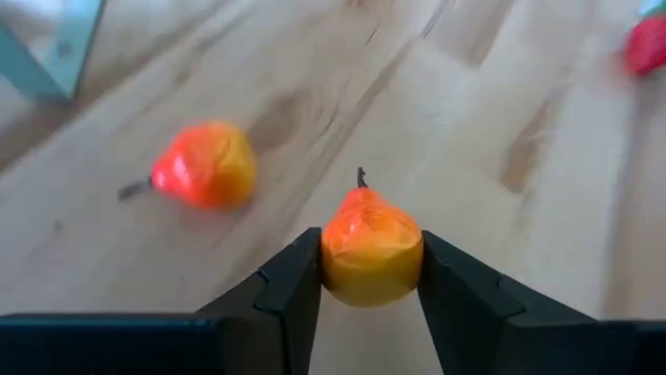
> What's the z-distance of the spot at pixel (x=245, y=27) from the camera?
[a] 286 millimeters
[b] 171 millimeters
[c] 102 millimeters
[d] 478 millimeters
b
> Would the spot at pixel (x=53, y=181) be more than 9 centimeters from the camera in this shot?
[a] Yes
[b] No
a
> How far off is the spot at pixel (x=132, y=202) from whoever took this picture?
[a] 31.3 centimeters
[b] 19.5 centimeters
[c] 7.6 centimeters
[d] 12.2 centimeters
d
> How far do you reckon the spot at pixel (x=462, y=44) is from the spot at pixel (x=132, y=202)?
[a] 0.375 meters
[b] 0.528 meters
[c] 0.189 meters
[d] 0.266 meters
c
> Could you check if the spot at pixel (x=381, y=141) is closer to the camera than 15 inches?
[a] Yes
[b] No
a
